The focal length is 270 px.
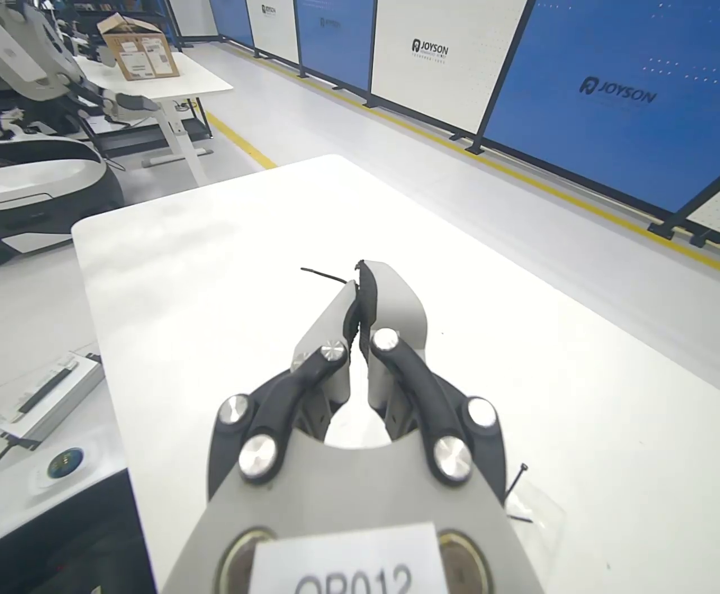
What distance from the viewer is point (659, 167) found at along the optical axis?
57.05 inches

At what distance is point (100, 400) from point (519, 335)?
4.293 feet

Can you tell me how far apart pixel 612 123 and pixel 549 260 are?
95.4cm

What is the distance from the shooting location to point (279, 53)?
10.266 feet

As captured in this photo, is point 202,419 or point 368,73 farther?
point 368,73

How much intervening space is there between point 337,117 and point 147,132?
1557mm

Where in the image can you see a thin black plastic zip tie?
[321, 274]

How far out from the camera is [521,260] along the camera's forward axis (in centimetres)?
137.7

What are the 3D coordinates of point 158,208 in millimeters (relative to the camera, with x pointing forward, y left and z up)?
(484, 396, 147)

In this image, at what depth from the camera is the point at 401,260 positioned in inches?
17.59

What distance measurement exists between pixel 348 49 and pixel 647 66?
2.333 m

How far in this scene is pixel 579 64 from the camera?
1.486 metres

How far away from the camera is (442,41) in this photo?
1911 millimetres

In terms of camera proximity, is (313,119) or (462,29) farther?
(313,119)

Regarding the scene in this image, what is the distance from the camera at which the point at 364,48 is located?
236.4cm

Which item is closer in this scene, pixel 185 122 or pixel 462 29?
pixel 462 29

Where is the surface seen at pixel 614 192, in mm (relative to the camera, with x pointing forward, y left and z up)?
(1649, -1627, 599)

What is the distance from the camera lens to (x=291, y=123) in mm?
2252
